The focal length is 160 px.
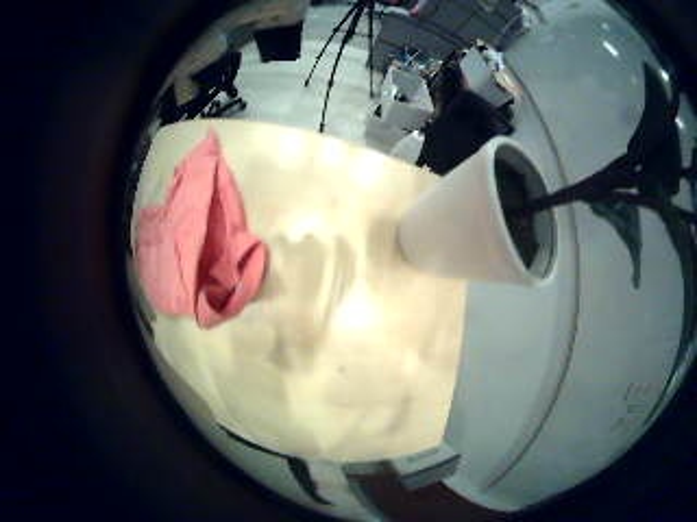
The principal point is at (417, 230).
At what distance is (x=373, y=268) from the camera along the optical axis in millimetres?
272

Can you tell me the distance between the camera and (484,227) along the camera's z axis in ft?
0.441

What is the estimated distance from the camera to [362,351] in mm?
231

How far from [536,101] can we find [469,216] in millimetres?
1097

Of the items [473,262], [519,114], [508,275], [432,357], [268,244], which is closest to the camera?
[508,275]

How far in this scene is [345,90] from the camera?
1.079 m

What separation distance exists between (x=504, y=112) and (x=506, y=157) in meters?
0.910

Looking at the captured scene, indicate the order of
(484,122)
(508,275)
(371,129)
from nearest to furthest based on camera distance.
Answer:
(508,275) < (484,122) < (371,129)

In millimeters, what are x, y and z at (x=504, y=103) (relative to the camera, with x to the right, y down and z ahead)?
(511, -753, 740)

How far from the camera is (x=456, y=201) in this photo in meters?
0.162

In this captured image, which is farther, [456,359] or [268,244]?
[456,359]

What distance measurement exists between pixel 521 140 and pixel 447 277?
3.115 ft

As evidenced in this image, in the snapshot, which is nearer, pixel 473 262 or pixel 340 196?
pixel 473 262

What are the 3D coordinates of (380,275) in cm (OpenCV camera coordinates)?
(-6.7, 7.9, 27.5)

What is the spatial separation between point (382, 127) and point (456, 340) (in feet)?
3.986

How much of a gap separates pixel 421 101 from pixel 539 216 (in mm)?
1224

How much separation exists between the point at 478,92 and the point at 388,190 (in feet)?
2.541

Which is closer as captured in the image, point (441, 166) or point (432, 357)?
point (432, 357)

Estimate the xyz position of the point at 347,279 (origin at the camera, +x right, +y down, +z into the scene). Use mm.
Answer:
(-116, 82, 248)

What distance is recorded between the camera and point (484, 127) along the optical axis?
91.2 centimetres

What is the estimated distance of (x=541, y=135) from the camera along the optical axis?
65.0 centimetres

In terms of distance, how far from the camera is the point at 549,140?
60.9 cm

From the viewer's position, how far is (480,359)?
0.659m
